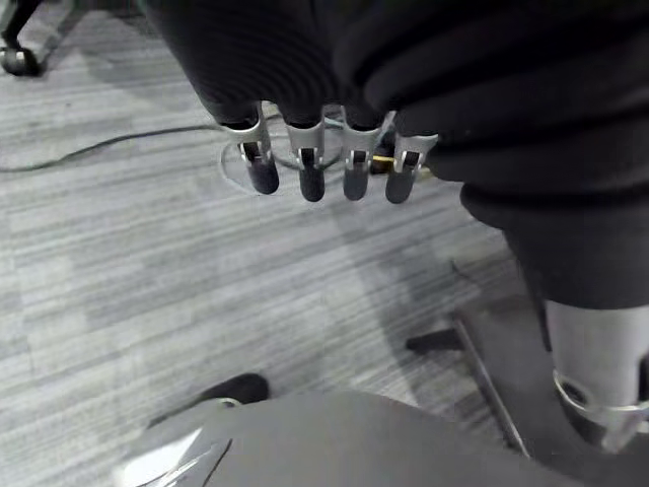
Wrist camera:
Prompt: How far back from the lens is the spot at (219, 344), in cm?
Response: 52.1

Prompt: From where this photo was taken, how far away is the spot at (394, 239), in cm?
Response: 68.8

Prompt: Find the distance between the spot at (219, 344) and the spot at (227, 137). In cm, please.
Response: 43.4

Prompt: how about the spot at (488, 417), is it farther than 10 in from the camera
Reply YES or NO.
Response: YES

